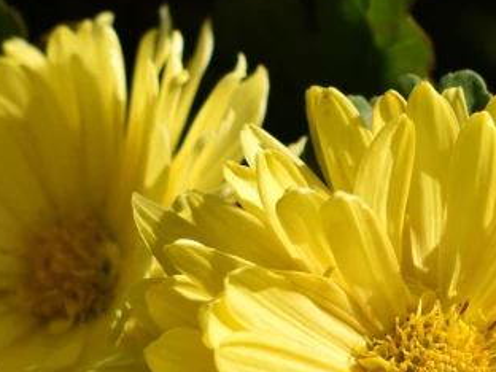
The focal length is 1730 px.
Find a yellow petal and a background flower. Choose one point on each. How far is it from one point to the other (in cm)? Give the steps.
Yellow petal: at (430, 172), depth ≈ 16.3 cm
Background flower: at (26, 263), depth ≈ 20.0 cm
Difference across the image ≈ 4.5 cm
Depth difference = 20.0 - 16.3 = 3.7 cm
Distance = √(difference across the image² + depth difference²) = √(4.5² + 3.7²) = 5.8 cm
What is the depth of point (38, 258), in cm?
19.9
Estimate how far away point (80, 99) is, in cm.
18.7
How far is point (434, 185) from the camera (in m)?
0.164
